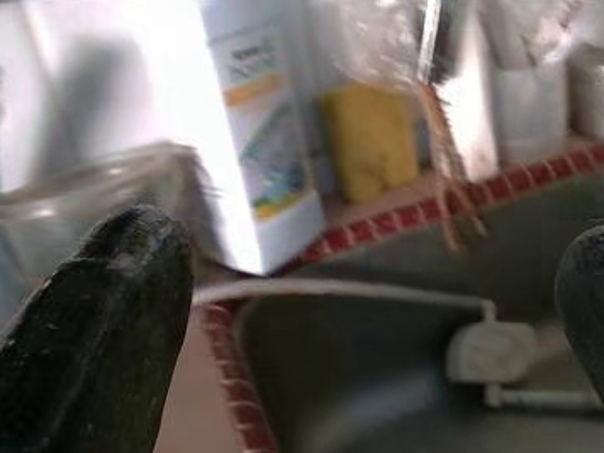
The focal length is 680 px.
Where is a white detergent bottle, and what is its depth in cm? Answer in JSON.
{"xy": [212, 16], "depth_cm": 41.1}
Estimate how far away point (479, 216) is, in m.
0.54
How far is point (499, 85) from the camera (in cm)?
53.9
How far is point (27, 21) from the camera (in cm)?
47.2
